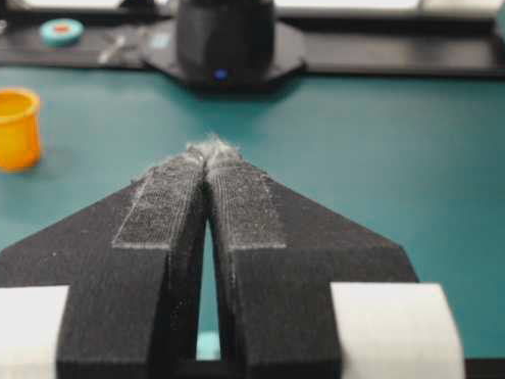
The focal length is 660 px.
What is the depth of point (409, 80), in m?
0.801
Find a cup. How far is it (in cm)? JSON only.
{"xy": [8, 127], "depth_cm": 60.2}
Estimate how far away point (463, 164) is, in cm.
65.0
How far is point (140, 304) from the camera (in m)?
0.079
